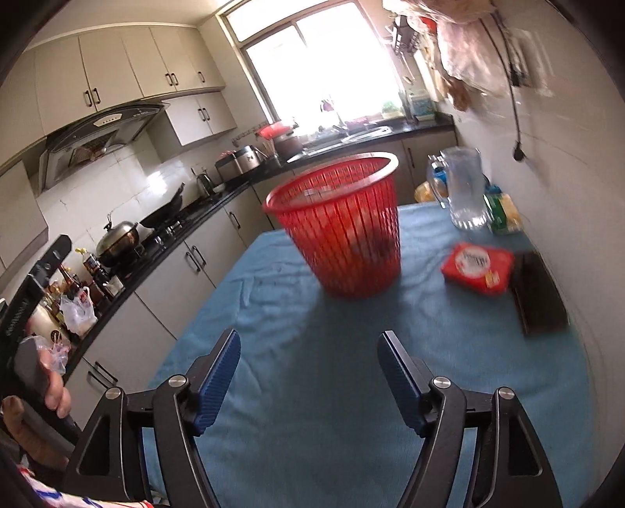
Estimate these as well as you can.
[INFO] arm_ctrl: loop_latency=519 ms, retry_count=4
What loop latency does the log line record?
519 ms
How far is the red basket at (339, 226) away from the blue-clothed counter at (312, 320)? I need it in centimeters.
~16.3 cm
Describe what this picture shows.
Two black gripper jaws reach over a blue-covered table holding a red plastic basket, a clear pitcher and a red packet, in a kitchen with pale cabinets, a dark countertop and a bright window.
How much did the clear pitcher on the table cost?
The photo can't show what the pitcher cost, so I can't tell.
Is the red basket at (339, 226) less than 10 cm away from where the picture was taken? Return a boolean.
false
